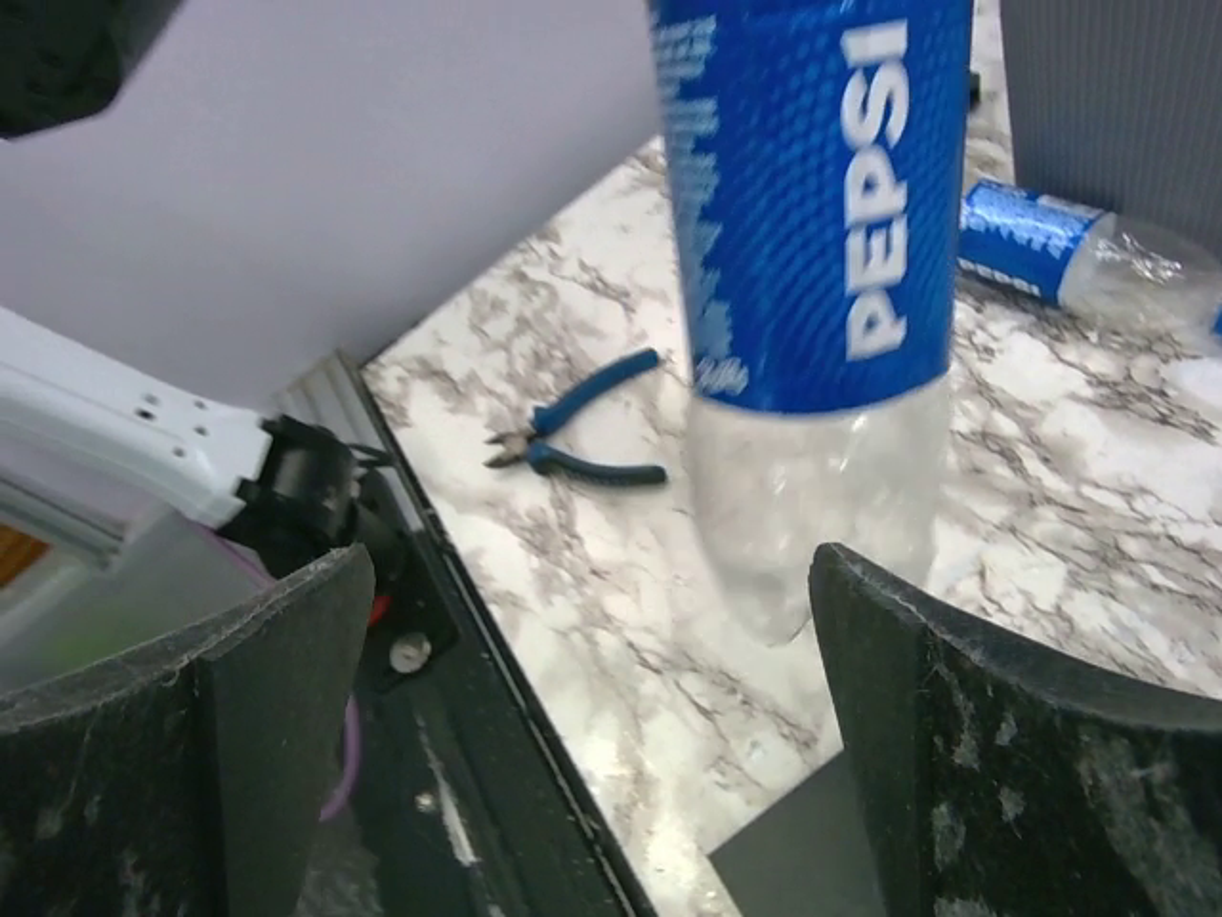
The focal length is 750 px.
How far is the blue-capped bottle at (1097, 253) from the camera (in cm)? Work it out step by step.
Real size ≈ 5.8 cm
Edge pixels: (1081, 316), (1109, 213)
Apparent size = sqrt((1109 - 1081)^2 + (316 - 213)^2) = 107 px
Depth = focal length * real size / apparent size = 750 * 5.8 / 107 = 40.7 cm
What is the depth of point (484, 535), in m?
0.553
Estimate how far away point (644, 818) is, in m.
0.399
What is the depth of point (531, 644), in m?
0.487
